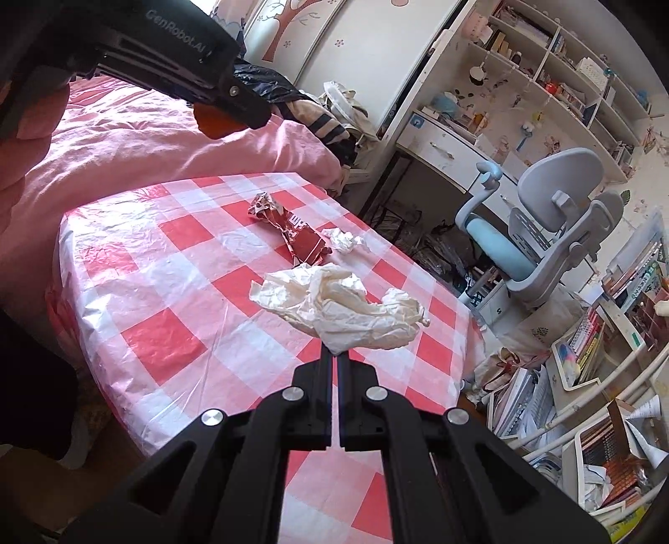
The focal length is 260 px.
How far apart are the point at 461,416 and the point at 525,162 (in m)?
1.799

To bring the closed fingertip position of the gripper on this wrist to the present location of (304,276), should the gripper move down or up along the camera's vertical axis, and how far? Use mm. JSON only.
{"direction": "up", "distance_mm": 39}

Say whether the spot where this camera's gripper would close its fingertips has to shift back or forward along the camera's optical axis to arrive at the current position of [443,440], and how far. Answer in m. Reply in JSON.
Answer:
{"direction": "back", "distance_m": 0.068}

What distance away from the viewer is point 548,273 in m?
0.520

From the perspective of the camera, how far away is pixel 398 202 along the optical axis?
1649 millimetres

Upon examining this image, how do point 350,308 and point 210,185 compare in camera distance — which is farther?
point 210,185

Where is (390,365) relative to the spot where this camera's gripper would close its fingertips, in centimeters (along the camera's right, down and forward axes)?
(6.2, 5.8, 14.3)

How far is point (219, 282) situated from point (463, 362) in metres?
0.341

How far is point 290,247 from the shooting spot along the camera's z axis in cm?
31.2

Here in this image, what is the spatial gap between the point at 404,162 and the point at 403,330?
5.132 feet

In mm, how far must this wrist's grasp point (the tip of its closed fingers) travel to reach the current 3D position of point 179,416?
123

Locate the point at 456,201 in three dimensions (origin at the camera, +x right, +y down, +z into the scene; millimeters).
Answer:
(809, -524, 1503)

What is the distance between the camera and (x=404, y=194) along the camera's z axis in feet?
5.446

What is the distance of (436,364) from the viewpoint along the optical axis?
0.304 meters

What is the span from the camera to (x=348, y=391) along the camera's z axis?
82 millimetres

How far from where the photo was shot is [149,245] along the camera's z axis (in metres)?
0.227

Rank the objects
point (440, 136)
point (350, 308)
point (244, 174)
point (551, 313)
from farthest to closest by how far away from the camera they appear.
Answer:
point (440, 136) → point (551, 313) → point (244, 174) → point (350, 308)

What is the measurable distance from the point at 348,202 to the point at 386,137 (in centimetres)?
38.6

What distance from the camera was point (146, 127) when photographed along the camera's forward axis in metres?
0.325

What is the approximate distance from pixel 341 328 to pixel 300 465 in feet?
0.399

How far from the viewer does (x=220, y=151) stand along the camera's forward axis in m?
0.410

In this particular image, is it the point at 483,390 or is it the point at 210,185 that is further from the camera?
the point at 483,390

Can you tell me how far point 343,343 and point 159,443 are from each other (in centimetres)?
14.2

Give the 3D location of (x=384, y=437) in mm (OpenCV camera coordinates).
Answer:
(15, 46, 65)

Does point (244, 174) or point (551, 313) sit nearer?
point (244, 174)

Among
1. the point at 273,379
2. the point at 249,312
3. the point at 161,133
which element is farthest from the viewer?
the point at 161,133

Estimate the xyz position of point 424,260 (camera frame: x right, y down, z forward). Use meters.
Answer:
(0.532, -0.123, 1.446)
